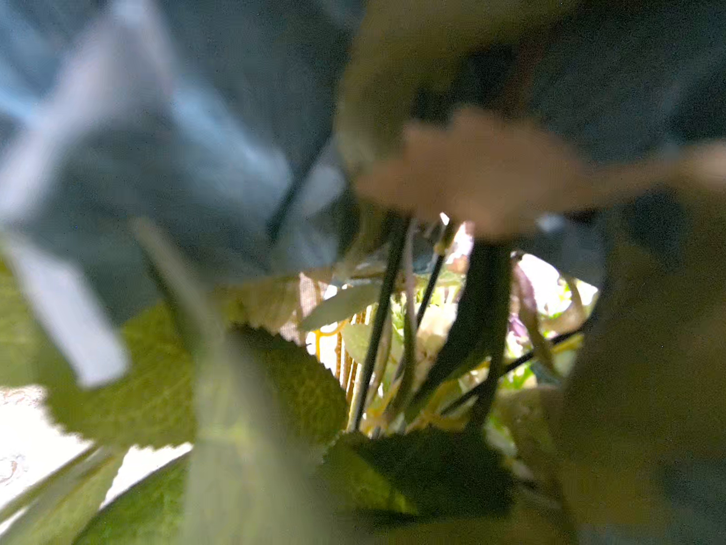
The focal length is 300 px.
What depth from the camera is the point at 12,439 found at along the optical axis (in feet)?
0.792

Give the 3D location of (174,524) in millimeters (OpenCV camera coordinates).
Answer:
(-42, 53, 67)

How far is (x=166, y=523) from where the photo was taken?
2.65 inches

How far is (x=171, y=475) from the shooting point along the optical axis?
0.080m

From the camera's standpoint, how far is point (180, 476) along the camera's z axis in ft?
0.246

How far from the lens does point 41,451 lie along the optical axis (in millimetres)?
245

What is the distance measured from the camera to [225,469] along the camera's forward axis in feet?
0.230

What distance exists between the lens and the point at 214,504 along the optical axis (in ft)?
0.207

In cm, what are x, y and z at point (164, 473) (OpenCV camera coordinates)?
(-5.3, 5.1, 8.1)

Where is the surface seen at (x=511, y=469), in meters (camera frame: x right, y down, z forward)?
(0.040, 0.050, 0.081)

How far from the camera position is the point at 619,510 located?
7.3 centimetres

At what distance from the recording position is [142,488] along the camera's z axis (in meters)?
0.071
